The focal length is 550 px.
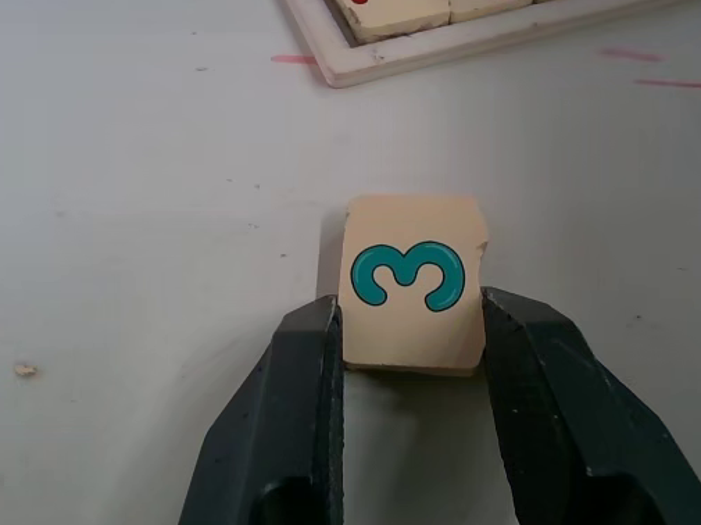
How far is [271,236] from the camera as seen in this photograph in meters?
0.112

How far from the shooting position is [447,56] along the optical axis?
0.140m

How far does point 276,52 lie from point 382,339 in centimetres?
8.4

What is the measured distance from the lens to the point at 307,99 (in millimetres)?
131

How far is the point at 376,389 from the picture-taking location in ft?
0.317

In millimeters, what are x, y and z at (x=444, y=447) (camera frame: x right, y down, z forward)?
(16, 31, 93)

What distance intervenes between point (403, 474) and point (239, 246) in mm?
53

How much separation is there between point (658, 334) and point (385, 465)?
0.058 m

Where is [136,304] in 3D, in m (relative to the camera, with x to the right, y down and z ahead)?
(-0.040, 0.008, 0.103)

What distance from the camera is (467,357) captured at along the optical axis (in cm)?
9.3

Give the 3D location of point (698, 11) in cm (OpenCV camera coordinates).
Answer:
(10.1, -7.3, 15.3)

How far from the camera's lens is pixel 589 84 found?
0.137 meters

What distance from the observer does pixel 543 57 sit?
0.142 m

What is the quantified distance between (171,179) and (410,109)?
0.190 feet

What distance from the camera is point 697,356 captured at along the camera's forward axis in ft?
0.329

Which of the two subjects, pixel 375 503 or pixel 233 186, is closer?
pixel 375 503

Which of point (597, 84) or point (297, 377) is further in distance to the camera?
point (597, 84)

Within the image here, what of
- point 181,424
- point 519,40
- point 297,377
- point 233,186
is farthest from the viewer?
point 519,40

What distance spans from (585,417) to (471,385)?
0.114 feet

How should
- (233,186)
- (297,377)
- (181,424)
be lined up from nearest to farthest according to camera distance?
(297,377)
(181,424)
(233,186)

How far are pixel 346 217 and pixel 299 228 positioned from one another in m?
0.012

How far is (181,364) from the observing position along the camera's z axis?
0.321ft
